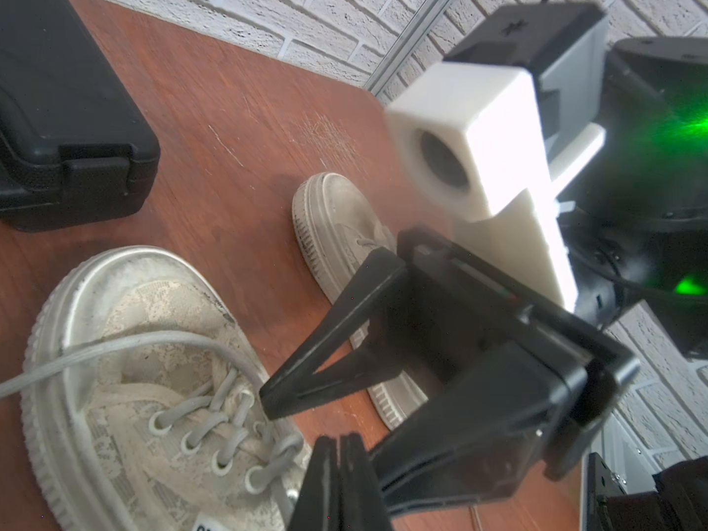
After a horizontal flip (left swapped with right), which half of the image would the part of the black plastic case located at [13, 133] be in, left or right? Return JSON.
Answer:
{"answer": "right"}
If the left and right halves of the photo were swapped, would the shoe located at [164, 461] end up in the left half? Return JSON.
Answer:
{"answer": "no"}
